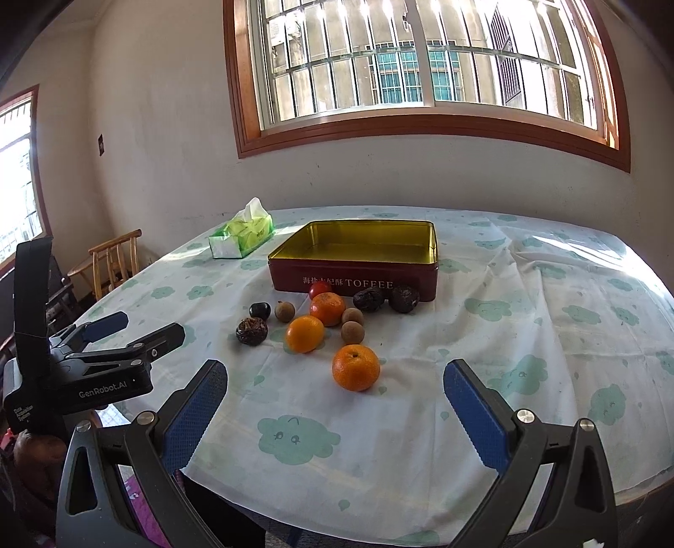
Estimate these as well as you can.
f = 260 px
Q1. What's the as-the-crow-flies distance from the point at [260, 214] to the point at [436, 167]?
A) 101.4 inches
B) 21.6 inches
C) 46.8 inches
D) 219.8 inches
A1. B

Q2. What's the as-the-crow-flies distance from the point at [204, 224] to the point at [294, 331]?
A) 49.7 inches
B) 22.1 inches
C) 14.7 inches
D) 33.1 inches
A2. A

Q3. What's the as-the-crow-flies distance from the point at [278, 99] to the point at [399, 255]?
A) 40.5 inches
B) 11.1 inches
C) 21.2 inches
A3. A

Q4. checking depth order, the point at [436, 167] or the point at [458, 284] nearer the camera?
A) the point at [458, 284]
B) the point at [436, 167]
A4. A

